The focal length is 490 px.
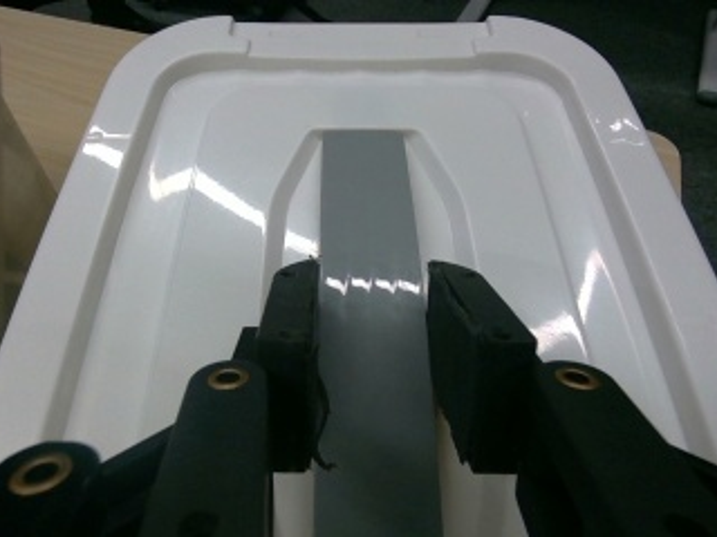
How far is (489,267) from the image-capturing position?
0.579ft

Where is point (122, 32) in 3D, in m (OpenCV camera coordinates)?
(-0.237, -0.237, 0.471)

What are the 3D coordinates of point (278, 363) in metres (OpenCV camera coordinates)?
(-0.013, 0.015, 0.076)

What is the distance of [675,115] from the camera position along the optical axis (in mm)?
1420

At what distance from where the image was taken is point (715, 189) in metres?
1.250

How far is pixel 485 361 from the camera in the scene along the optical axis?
7.6 cm

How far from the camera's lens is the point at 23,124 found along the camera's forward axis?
0.384 meters

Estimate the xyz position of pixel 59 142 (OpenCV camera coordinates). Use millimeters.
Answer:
(-237, -100, 370)

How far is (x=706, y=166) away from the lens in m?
1.299

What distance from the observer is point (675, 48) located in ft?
5.320

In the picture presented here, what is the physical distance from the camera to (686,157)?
4.323ft

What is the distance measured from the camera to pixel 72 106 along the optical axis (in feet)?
1.304
